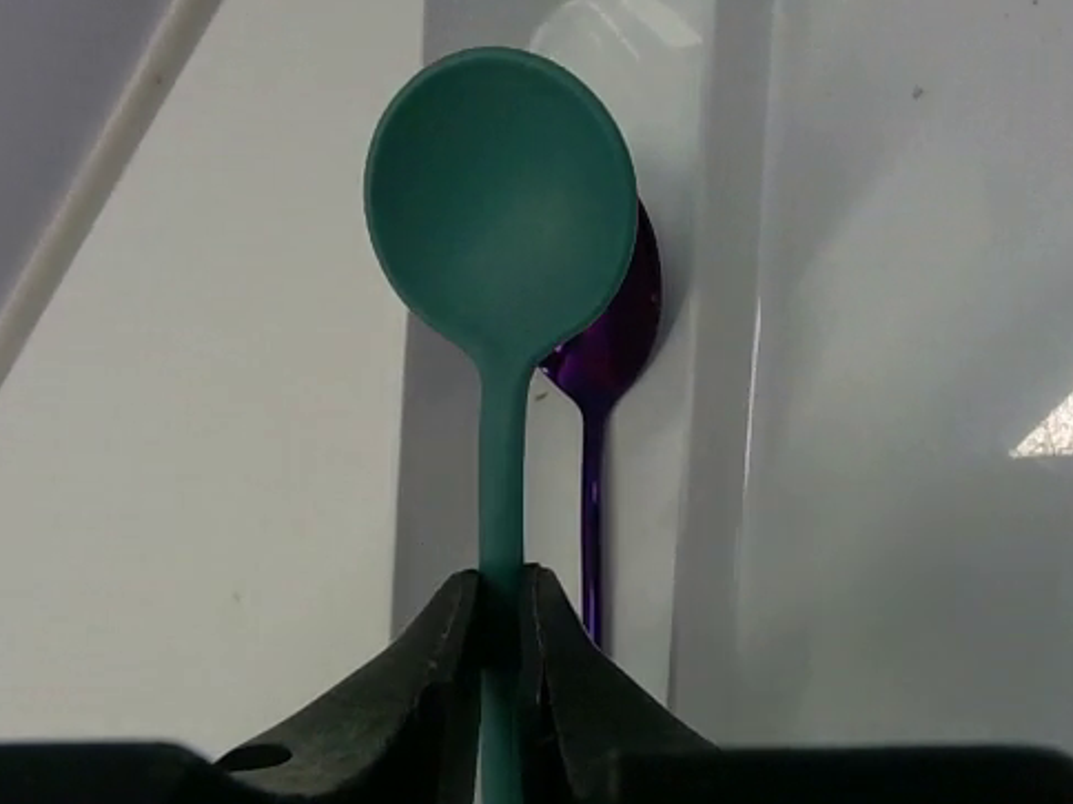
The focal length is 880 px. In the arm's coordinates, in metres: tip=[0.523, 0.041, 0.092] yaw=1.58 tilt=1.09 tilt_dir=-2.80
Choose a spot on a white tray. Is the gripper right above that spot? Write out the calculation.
White tray: pixel (912, 512)
Going straight down, the gripper lands at: (643, 591)
Error right in the picture ≈ 0.057 m
Error up in the picture ≈ 0.014 m
Picture right, in the arm's axes = (cos(yaw), sin(yaw)) = (cos(1.58), sin(1.58)) = (-0.009, 1.000)
Picture up, in the arm's axes = (-sin(yaw), cos(yaw)) = (-1.000, -0.009)
Move = error right * picture right + error up * picture up = 0.057 * (-0.009, 1.000) + 0.014 * (-1.000, -0.009) = (-0.015, 0.057) m
Goal = tip + move = (0.523, 0.041) + (-0.015, 0.057) = (0.508, 0.098) m
Distance to move = sqrt((-0.015)^2 + 0.057^2) = 0.059 m
Lined up (within 0.02 m)? 0.059 >= 0.02, so no
